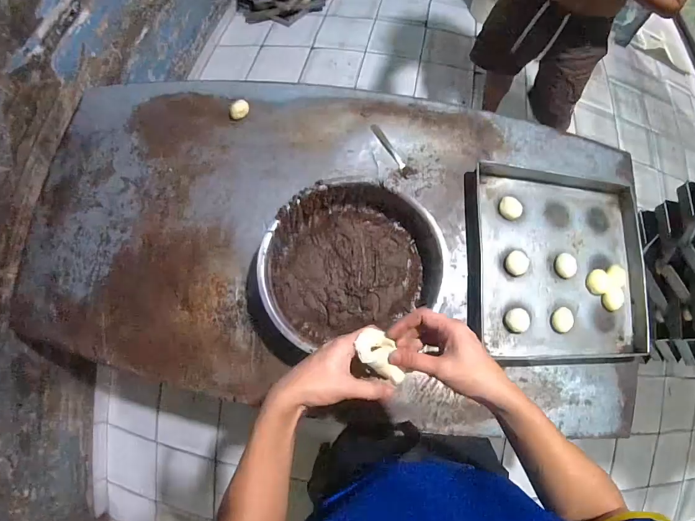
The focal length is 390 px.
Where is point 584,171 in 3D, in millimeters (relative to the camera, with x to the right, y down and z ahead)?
(607, -245, 854)

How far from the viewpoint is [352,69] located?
6.189ft

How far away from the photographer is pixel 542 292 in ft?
2.598

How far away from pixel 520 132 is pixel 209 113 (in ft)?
2.746

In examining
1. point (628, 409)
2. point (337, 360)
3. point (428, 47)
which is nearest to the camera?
point (337, 360)

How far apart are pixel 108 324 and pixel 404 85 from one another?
1753 millimetres

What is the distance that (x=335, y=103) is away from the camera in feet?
3.200

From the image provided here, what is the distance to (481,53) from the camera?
3.915ft

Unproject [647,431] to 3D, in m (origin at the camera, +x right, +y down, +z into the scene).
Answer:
(1.452, 0.844, 1.339)

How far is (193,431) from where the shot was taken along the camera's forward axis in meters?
1.392

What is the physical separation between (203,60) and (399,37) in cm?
112.6

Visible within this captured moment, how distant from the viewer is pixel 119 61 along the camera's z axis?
1.239m

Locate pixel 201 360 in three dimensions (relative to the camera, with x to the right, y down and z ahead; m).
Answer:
(-0.324, 0.210, 0.783)

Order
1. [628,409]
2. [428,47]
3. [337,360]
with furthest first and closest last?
[428,47] → [628,409] → [337,360]

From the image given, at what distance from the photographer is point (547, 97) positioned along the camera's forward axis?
1.109m

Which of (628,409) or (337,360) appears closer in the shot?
(337,360)

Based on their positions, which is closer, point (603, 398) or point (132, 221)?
point (603, 398)

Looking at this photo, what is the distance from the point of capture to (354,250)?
0.767 meters

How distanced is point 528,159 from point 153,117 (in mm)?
1034

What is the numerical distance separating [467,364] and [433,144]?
63.7 centimetres

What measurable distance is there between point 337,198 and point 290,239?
12.9 centimetres

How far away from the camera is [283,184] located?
2.895 ft
